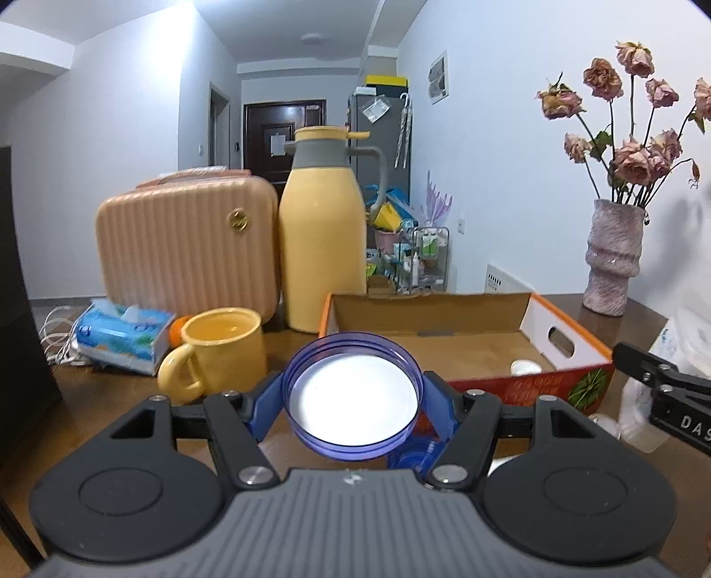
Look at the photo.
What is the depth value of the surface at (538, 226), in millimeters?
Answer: Approx. 1151 millimeters
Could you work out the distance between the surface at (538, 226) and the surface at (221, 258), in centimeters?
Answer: Approx. 117.4 centimeters
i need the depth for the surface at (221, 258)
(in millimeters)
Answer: Approx. 458 millimeters
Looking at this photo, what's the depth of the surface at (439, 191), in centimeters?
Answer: Approx. 222.8 centimeters
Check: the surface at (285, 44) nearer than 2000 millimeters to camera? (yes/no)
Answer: No
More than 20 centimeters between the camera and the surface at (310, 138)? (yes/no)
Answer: Yes
